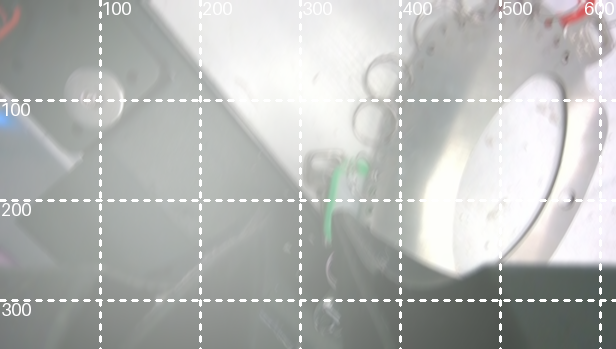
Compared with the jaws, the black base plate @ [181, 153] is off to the left.
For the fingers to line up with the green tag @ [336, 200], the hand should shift 2 centimetres to the right.
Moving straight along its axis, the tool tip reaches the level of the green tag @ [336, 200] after 2 centimetres.
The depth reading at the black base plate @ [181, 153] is 17 centimetres.
